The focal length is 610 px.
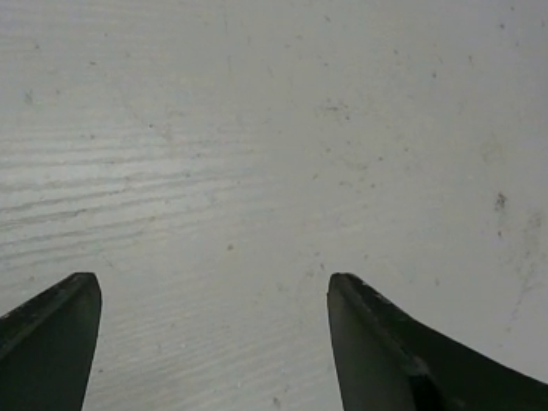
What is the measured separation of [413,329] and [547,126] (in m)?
0.309

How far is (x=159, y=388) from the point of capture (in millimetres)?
200

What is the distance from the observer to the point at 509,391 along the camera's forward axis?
0.077 meters

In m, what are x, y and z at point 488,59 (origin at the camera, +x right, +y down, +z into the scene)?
(0.119, -0.081, 0.351)

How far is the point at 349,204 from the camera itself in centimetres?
26.7

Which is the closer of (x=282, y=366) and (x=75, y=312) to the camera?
(x=75, y=312)

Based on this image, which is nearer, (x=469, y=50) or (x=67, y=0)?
(x=67, y=0)

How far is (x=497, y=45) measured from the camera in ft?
1.177

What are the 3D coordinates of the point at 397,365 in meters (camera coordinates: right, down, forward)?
(0.018, 0.023, 0.089)

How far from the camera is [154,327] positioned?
0.203 meters

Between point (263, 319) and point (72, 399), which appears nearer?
point (72, 399)

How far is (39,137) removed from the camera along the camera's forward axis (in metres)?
0.194

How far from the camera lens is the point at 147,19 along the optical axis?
22.6cm

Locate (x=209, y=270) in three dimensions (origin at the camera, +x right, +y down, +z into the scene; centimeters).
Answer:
(-2.4, 2.4, 22.0)

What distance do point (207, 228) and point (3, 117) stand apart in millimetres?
80

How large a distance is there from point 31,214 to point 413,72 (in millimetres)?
203

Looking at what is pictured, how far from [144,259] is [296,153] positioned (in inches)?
3.28

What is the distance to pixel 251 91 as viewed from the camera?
24.8cm

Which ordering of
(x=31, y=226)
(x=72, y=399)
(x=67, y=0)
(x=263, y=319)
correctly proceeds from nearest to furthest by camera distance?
(x=72, y=399) < (x=31, y=226) < (x=67, y=0) < (x=263, y=319)

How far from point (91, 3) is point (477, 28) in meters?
0.226

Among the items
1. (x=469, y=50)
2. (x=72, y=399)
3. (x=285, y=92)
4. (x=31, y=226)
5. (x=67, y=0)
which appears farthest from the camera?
(x=469, y=50)

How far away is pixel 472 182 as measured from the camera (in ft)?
1.049

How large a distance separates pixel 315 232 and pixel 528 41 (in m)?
0.217
